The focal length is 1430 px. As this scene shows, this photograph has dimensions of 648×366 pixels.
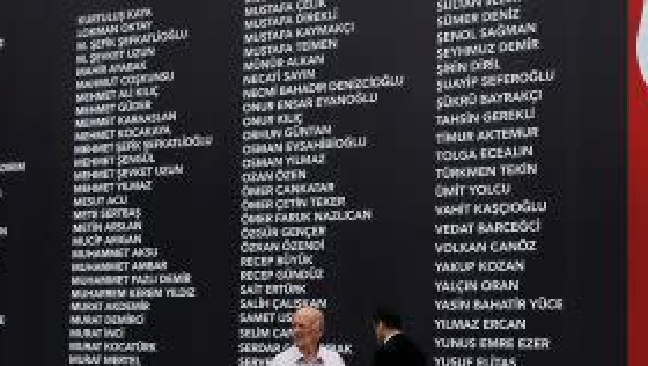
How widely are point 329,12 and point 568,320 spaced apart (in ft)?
9.41

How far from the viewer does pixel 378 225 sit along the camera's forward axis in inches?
392

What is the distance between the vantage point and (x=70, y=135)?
1143cm

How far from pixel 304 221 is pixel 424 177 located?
1.00 metres

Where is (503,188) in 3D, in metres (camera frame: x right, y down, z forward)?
(1.20, 0.04, 9.49)

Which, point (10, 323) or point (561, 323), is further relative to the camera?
point (10, 323)

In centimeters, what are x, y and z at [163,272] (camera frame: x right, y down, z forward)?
(-121, 67, 1084)

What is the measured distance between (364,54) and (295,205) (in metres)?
1.19

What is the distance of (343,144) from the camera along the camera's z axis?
33.4 ft

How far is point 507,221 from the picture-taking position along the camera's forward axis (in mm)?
9442

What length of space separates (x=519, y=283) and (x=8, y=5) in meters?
5.09

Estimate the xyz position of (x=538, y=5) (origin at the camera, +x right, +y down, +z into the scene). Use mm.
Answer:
(1426, -1178, 9488)

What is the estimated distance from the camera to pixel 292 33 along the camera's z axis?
10494mm

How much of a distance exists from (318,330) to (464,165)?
7.39ft

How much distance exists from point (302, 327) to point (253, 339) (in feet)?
8.71

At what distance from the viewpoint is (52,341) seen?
37.0ft

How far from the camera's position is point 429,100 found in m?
9.85

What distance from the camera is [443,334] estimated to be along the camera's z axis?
960cm

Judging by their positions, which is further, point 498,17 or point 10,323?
point 10,323

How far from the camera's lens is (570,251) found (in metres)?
9.22
